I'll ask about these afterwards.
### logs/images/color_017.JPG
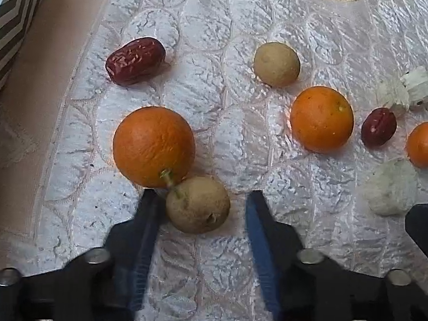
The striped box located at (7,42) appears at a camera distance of 12 cm.
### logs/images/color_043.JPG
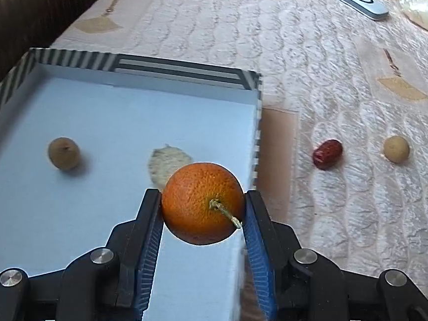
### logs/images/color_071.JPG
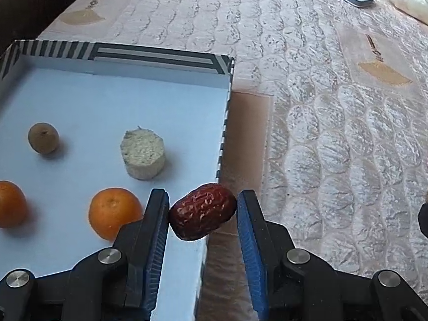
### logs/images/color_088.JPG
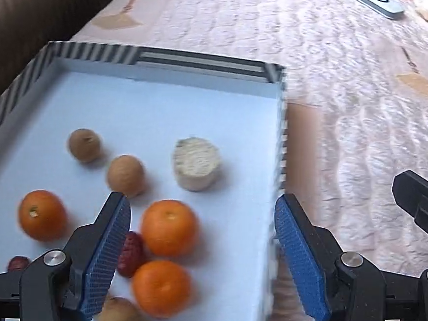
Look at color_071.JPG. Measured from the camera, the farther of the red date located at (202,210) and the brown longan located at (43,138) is the brown longan.
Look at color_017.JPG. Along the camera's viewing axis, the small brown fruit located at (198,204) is 11 cm out.
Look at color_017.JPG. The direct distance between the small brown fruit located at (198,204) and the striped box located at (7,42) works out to 11 cm.
